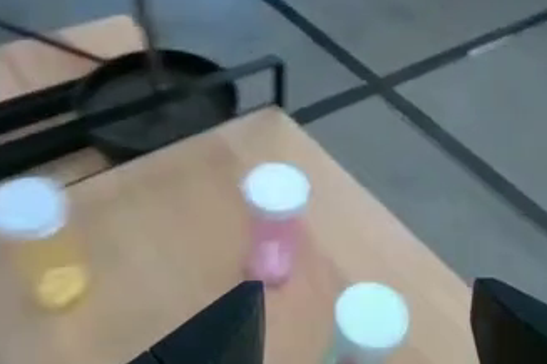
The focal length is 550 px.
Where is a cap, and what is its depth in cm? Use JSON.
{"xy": [372, 306], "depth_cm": 19.0}
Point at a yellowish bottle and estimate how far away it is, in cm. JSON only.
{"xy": [25, 204], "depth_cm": 20.0}
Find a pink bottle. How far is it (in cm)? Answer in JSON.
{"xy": [275, 186], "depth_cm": 22.2}
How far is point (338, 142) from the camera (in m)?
1.826
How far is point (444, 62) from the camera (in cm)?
222.1
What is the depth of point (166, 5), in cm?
226.9
